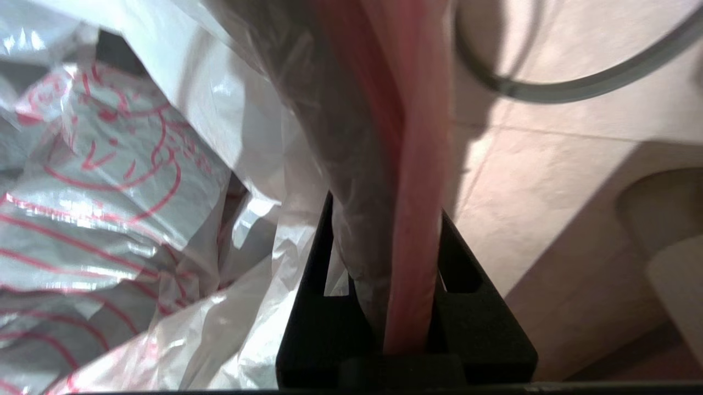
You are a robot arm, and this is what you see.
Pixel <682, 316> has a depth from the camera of 39 cm.
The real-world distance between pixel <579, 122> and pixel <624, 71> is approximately 7 cm.
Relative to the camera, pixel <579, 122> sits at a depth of 41 cm.
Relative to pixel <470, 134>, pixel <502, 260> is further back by 16 cm.
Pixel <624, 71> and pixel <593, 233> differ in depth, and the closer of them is pixel <624, 71>.
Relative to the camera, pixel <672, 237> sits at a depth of 41 cm.
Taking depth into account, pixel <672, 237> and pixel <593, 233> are 14 cm apart.
